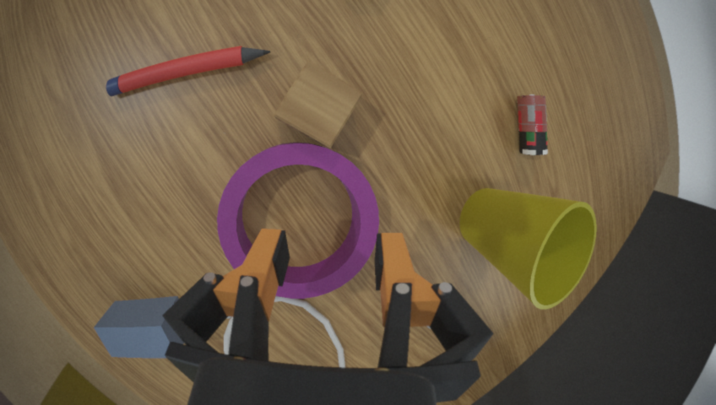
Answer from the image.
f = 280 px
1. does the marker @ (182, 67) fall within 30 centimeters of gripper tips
yes
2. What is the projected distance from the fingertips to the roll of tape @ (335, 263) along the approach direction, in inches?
1.6 inches
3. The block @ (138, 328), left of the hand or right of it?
left
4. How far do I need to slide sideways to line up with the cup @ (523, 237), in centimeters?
10.8 centimeters to the right
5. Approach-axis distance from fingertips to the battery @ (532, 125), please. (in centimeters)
10.5 centimeters
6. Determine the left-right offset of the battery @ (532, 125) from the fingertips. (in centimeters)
15.4 centimeters to the right
